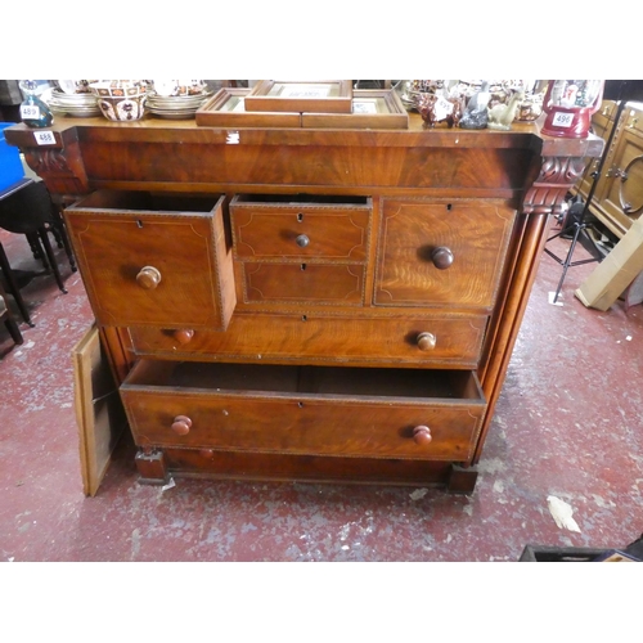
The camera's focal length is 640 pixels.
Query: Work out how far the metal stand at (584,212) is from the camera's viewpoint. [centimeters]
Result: ~227 centimeters
